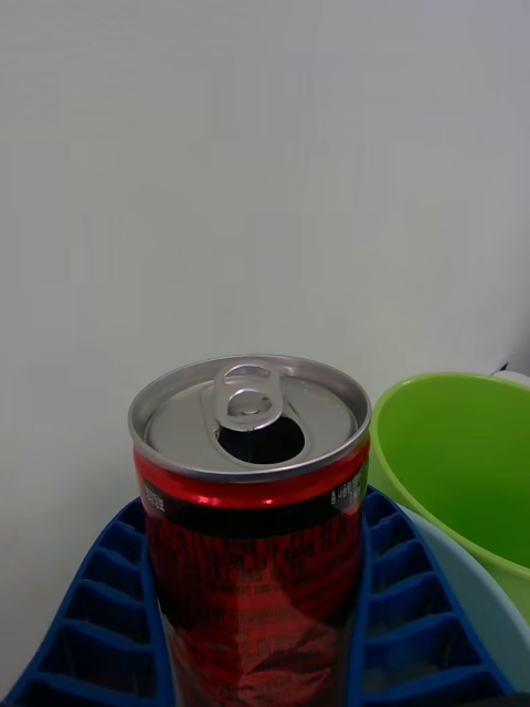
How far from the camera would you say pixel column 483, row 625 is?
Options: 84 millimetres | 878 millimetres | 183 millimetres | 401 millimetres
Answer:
183 millimetres
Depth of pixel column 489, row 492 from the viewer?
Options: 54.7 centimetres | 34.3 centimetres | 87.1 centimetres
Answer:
34.3 centimetres
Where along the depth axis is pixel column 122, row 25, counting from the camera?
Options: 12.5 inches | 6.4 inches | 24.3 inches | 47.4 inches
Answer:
6.4 inches
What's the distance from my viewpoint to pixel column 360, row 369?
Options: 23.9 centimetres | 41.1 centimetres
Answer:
41.1 centimetres
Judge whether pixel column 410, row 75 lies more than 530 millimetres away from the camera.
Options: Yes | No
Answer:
No
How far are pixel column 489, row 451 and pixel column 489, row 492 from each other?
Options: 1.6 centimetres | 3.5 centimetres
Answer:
3.5 centimetres
